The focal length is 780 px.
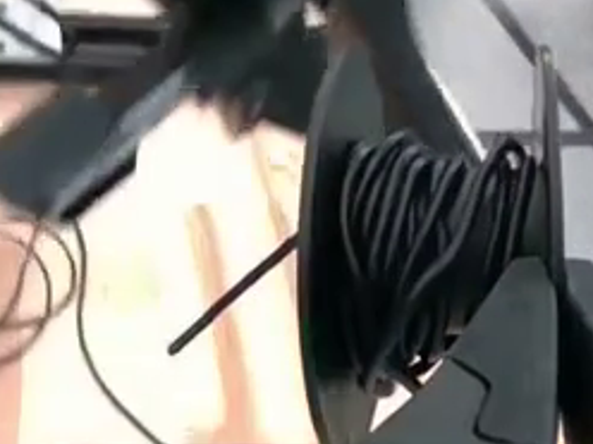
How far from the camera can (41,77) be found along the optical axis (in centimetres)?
62.2

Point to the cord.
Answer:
(422, 251)

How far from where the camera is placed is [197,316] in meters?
0.48

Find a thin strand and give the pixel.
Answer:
(498,192)

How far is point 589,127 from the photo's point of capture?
2178 millimetres

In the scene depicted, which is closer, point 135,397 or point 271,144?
point 135,397

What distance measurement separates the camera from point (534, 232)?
0.11 metres

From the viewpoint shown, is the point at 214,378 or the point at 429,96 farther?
the point at 214,378

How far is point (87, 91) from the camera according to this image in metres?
0.21

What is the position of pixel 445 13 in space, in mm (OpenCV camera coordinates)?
(510, -719, 2572)

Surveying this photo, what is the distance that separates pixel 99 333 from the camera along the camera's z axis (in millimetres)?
468

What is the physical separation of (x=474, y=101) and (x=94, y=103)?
6.879ft

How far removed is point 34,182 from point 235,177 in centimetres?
37.7

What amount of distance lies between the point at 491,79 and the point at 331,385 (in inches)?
90.82

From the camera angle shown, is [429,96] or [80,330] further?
[80,330]

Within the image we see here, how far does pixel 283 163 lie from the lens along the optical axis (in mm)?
595

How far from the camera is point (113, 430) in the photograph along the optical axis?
425mm

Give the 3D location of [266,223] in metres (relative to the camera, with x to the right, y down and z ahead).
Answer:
(-0.017, 0.000, 0.546)

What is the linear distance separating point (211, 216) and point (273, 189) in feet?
0.17
